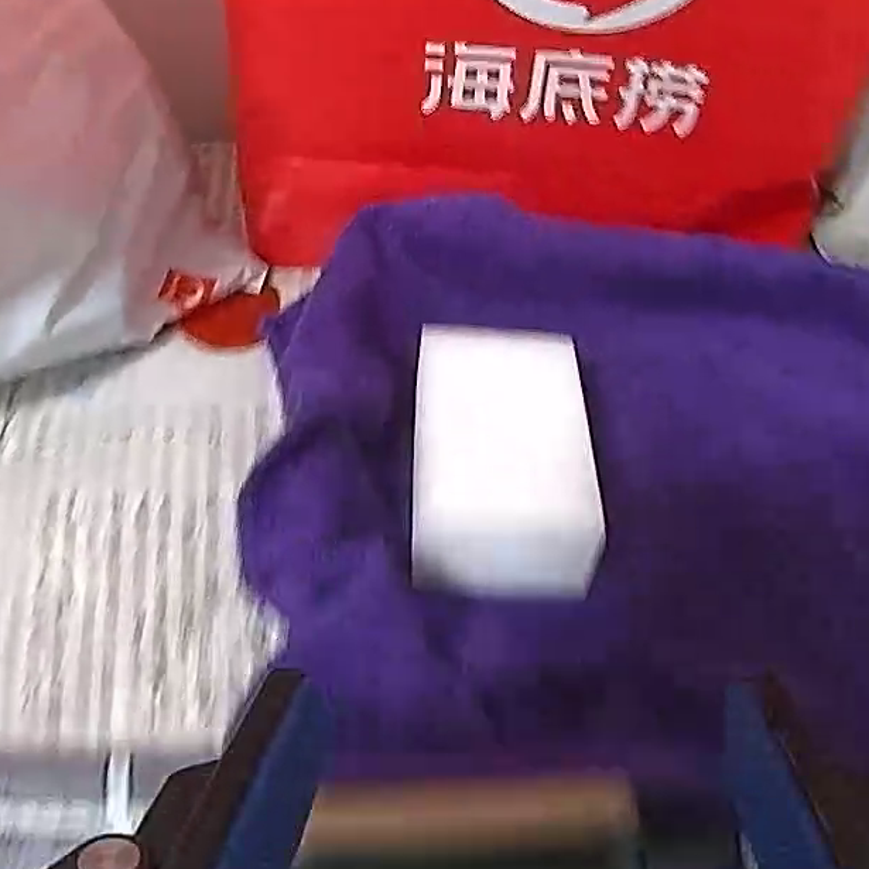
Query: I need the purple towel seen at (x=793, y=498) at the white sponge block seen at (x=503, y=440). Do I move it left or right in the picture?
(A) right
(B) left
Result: (B)
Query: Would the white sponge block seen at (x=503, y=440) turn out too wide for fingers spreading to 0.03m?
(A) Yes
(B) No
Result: (A)
